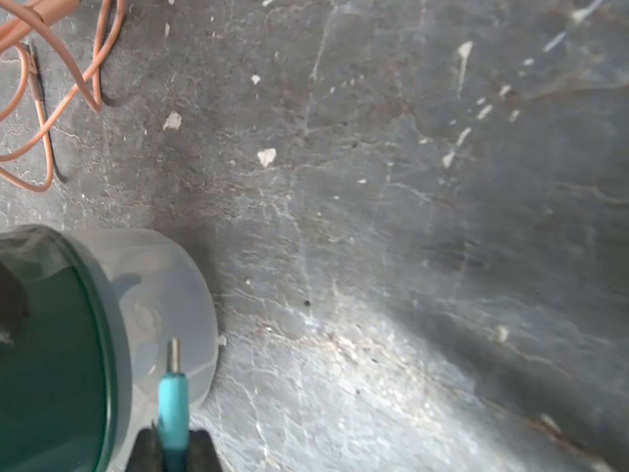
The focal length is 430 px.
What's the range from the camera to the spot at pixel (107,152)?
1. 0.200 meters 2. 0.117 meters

1. 0.200 meters

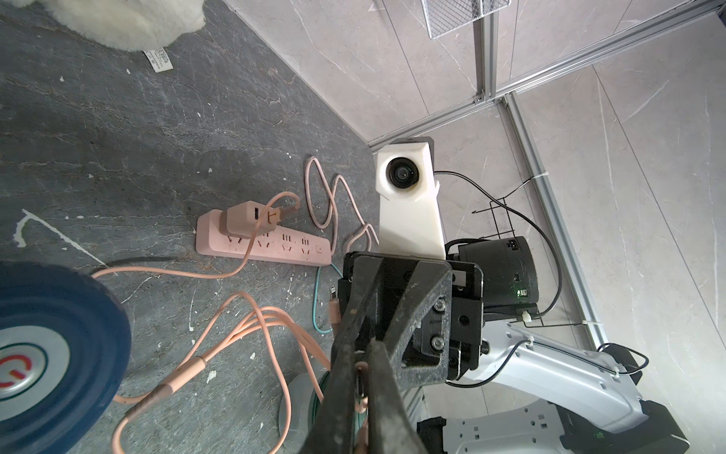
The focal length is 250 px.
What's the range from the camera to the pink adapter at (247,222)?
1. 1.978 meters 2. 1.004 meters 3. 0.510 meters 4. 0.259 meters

4. 0.259 meters

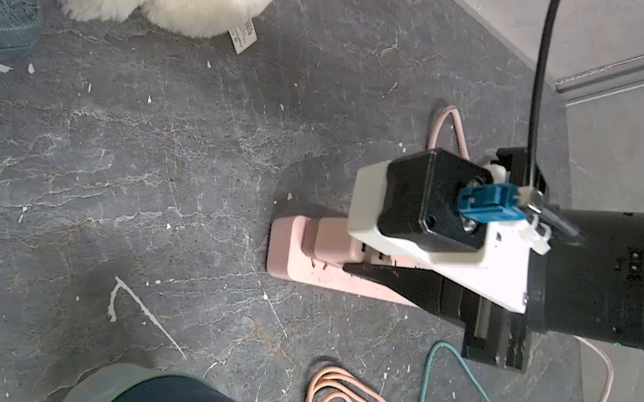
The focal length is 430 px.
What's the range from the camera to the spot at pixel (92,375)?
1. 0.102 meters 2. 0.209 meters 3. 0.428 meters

2. 0.209 meters

